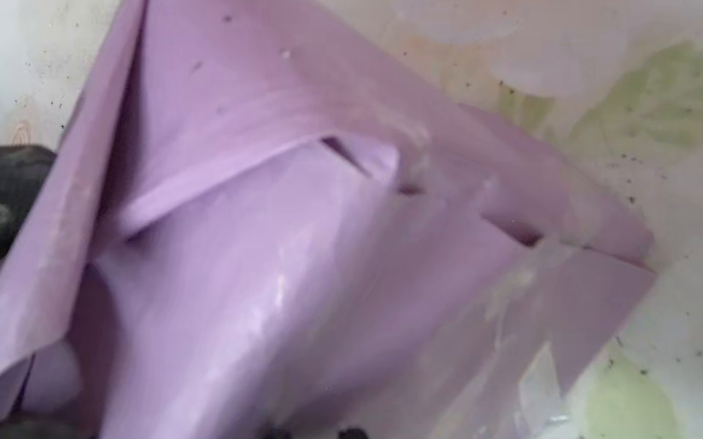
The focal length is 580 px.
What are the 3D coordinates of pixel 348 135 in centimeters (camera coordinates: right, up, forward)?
(-0.1, 1.0, 7.0)

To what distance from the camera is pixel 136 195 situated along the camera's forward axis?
0.08 meters

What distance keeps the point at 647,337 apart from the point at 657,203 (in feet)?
0.11

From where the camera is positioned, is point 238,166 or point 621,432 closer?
point 238,166

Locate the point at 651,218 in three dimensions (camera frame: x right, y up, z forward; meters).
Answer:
(0.084, 0.001, 0.171)

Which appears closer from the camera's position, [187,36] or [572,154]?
[187,36]

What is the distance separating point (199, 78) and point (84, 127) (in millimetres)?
20

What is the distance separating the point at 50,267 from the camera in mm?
76

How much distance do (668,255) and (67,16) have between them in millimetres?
401

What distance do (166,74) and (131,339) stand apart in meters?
0.04

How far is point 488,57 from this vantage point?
0.20 metres

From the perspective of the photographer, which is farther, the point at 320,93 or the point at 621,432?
the point at 621,432

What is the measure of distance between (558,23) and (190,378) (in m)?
0.17

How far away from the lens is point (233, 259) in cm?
7.5

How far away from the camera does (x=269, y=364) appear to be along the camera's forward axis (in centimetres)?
7.6

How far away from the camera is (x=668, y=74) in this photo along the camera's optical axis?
0.17m

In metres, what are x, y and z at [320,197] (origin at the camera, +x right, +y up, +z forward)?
(-0.004, 0.003, 0.071)

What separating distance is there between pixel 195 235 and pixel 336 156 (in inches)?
0.93

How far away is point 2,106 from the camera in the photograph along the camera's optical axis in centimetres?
43.7

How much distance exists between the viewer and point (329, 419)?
95mm

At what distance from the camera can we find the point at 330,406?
0.306ft
